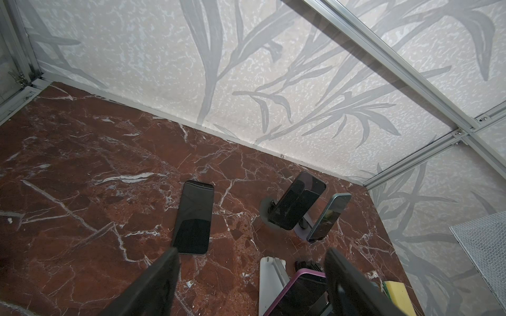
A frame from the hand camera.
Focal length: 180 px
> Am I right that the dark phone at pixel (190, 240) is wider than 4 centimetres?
Yes
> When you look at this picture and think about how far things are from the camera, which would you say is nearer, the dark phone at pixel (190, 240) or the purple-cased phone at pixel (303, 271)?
The purple-cased phone
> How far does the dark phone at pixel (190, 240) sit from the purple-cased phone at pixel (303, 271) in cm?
About 21.6 centimetres
